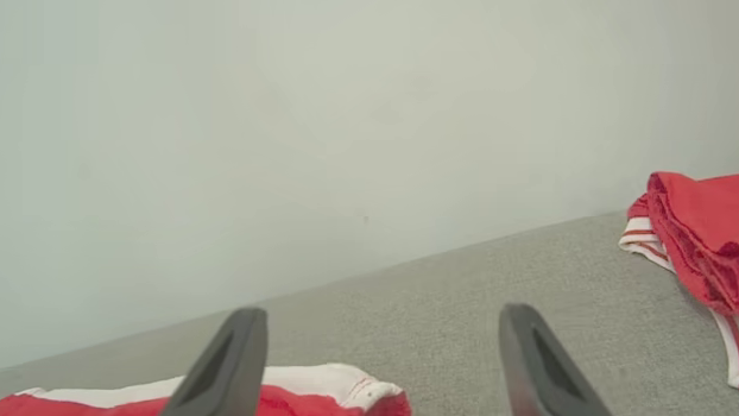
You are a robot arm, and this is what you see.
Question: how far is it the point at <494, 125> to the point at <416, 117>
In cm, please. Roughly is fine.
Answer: 8

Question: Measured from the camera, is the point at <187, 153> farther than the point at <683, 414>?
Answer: yes

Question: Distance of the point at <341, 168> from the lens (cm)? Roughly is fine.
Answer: 62

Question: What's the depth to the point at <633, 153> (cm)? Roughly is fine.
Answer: 57

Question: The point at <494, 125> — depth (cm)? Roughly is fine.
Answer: 58

